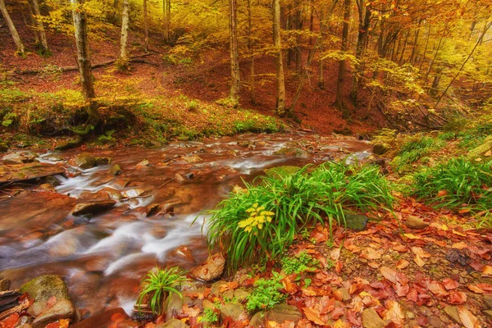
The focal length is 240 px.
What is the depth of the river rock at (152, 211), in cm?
499.4
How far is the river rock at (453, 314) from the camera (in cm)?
182.6
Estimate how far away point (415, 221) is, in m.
2.854
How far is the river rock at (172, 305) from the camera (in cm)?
267.0
